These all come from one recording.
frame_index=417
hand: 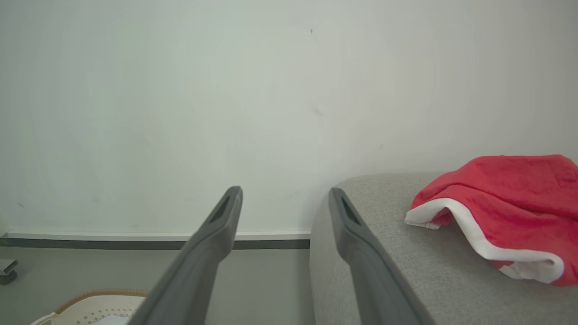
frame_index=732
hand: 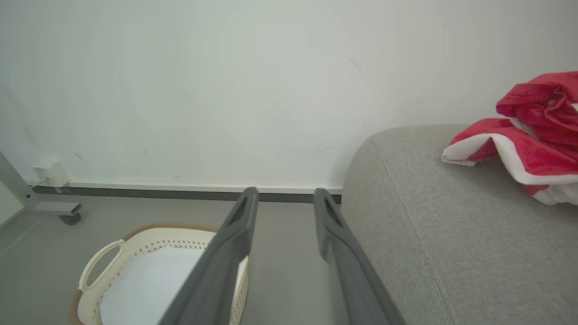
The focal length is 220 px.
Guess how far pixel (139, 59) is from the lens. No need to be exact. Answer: about 54 cm
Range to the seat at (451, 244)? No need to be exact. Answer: about 22 cm
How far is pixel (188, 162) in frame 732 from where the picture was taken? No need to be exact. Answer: about 71 cm
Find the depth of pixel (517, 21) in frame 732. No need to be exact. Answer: about 41 cm
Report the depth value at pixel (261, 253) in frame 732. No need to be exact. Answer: about 62 cm
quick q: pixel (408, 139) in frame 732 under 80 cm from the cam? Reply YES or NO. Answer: YES
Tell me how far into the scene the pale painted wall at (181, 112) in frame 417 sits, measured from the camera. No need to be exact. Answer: about 51 cm
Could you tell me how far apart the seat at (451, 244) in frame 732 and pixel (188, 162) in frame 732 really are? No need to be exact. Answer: about 71 cm
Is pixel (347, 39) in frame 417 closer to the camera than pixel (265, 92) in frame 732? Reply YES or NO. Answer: YES
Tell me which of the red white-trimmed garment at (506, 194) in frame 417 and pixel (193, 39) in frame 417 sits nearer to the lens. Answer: the red white-trimmed garment at (506, 194) in frame 417
